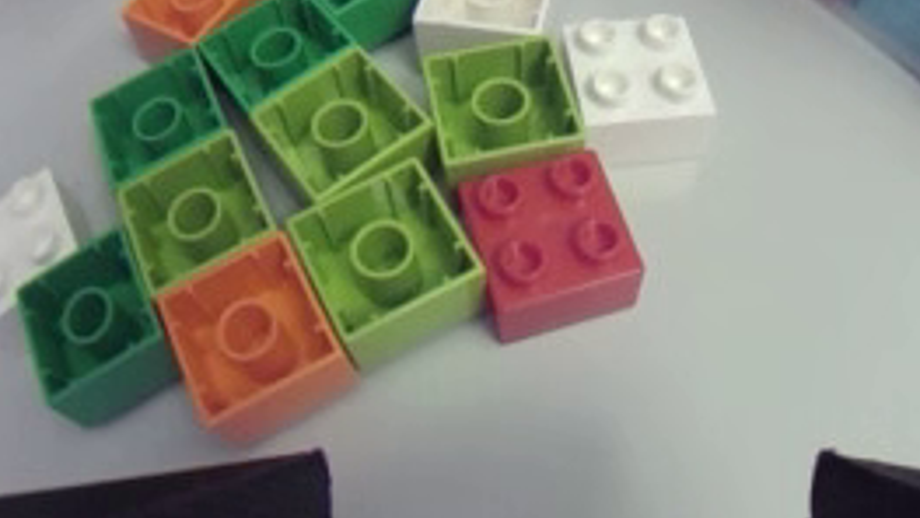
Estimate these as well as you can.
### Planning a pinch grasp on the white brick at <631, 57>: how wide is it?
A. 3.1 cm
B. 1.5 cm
A

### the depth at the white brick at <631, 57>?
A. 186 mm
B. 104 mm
A

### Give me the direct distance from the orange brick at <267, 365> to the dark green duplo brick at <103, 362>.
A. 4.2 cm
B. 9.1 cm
A

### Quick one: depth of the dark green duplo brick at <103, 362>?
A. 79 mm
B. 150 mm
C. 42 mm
B

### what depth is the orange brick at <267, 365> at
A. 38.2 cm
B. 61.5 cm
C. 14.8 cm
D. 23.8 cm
C

